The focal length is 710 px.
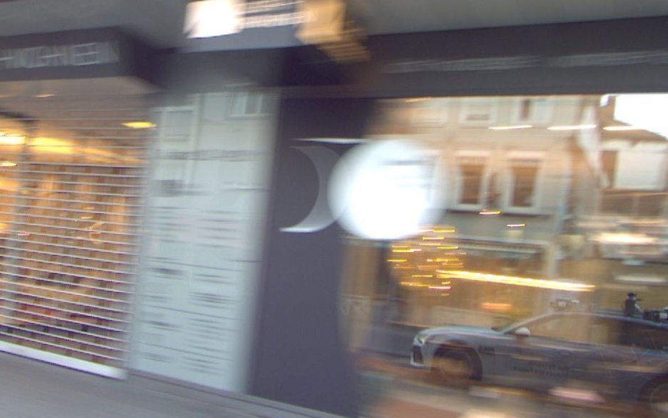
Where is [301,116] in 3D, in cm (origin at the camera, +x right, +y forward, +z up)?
(-32, 674, 82)

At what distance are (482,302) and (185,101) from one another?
6.63 meters

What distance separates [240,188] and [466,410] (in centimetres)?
374

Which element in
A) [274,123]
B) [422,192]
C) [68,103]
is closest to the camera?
[422,192]

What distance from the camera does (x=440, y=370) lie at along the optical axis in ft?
39.4

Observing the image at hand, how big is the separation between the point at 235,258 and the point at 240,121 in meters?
1.29

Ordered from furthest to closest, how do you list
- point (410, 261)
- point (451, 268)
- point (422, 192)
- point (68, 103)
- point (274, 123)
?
point (410, 261), point (451, 268), point (68, 103), point (274, 123), point (422, 192)

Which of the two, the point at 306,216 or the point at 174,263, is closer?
the point at 306,216

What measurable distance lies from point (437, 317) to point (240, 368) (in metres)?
6.10

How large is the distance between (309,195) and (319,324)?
1136 millimetres

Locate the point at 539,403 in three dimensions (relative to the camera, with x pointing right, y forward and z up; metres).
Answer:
(2.65, 9.52, -2.46)

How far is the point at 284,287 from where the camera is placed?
260 inches

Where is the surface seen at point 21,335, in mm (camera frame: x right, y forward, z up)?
(-3665, 7839, -1410)

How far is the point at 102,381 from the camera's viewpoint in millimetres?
7249

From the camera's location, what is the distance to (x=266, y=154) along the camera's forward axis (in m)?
6.81

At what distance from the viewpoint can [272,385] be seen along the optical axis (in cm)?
647

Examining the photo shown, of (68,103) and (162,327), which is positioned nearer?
(162,327)

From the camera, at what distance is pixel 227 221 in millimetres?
6920

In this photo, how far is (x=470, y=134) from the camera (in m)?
7.95

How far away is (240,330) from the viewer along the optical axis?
6713 mm

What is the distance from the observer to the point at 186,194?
7.13 m

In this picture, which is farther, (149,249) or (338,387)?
(149,249)

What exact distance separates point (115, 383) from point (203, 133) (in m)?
2.69
